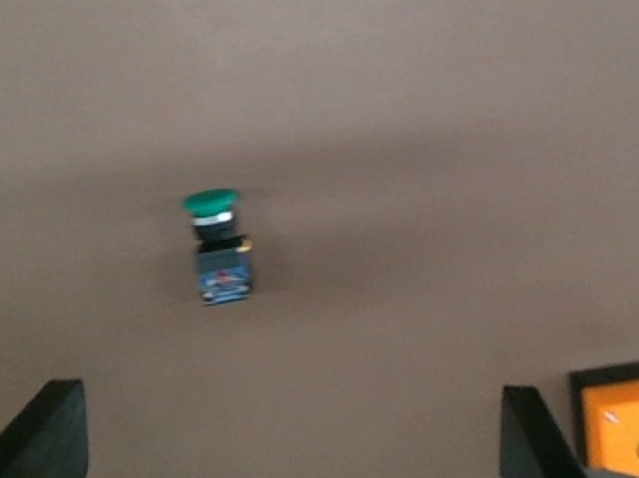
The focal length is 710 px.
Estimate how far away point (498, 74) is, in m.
0.530
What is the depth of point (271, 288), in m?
0.539
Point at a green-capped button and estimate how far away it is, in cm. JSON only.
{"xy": [209, 202], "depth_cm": 50.3}
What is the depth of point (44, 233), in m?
0.521
